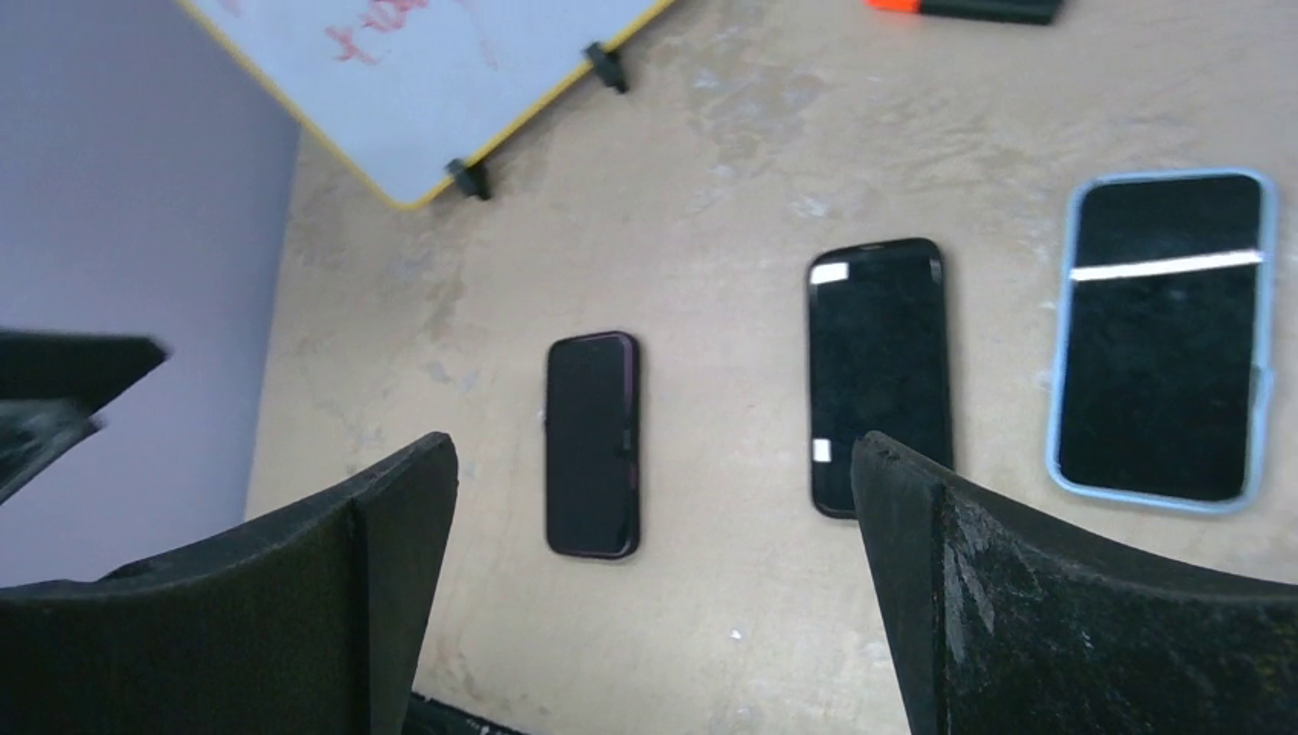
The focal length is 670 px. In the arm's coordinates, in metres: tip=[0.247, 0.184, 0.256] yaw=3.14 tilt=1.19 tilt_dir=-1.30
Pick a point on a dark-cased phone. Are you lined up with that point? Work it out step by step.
Dark-cased phone: at (593, 363)
Where the gripper would land if it went straight down: (913, 489)
Error right in the image ≈ -0.203 m
Error up in the image ≈ 0.091 m
Image right, in the arm's axes = (cos(yaw), sin(yaw)) = (cos(3.14), sin(3.14)) = (-1.000, 0.002)
Image up, in the arm's axes = (-sin(yaw), cos(yaw)) = (-0.002, -1.000)
Move = error right * image right + error up * image up = -0.203 * (-1.000, 0.002) + 0.091 * (-0.002, -1.000) = (0.203, -0.091) m
Goal = tip + move = (0.247, 0.184) + (0.203, -0.091) = (0.450, 0.093) m
Length of the move = sqrt(0.203^2 + (-0.091)^2) = 0.222 m
Lined up (within 0.02 m)? 0.222 >= 0.02, so no
